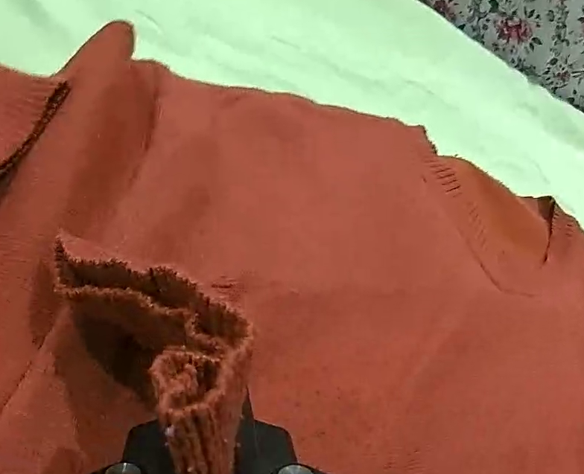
- more remote of the point at <167, 185> and the point at <383, 284>: the point at <383, 284>
- depth reading for the point at <4, 353>: 100 mm
- the point at <261, 367> → the point at <383, 284> length: 69 mm
- the point at <4, 353> distance from the point at <503, 35>: 529 mm
